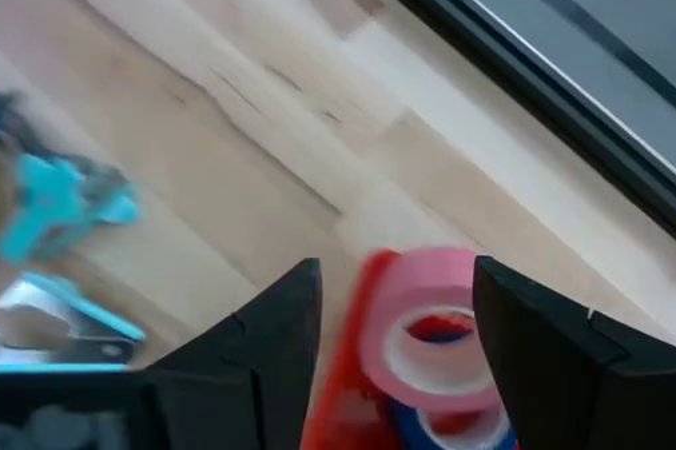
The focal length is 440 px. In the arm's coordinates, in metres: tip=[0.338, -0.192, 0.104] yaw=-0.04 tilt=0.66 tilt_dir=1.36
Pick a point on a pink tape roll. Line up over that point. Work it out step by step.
Pink tape roll: at (428, 333)
Spot straight below the gripper: (357, 312)
Gap right in the image ≈ 0.027 m
Gap up in the image ≈ -0.010 m
Image right, in the arm's axes = (cos(yaw), sin(yaw)) = (cos(-0.04), sin(-0.04)) = (0.999, -0.040)
Image up, in the arm's axes = (-sin(yaw), cos(yaw)) = (0.040, 0.999)
Move = gap right · image right + gap up · image up = 0.027 · (0.999, -0.040) + (-0.010) · (0.040, 0.999) = (0.027, -0.011) m
Target = tip + move = (0.338, -0.192) + (0.027, -0.011) = (0.365, -0.203) m
Distance to move = √(0.027² + (-0.011)²) = 0.029 m
Lined up already (within 0.02 m)? 0.029 ≥ 0.02, so no
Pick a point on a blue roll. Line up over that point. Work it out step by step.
Blue roll: at (454, 429)
Spot straight below the gripper: (357, 312)
Gap right in the image ≈ 0.041 m
Gap up in the image ≈ -0.050 m
Image right, in the arm's axes = (cos(yaw), sin(yaw)) = (cos(-0.04), sin(-0.04)) = (0.999, -0.040)
Image up, in the arm's axes = (-sin(yaw), cos(yaw)) = (0.040, 0.999)
Move = gap right · image right + gap up · image up = 0.041 · (0.999, -0.040) + (-0.050) · (0.040, 0.999) = (0.039, -0.052) m
Target = tip + move = (0.338, -0.192) + (0.039, -0.052) = (0.377, -0.244) m
Distance to move = √(0.039² + (-0.052)²) = 0.065 m
Lined up already (within 0.02 m)? 0.065 ≥ 0.02, so no
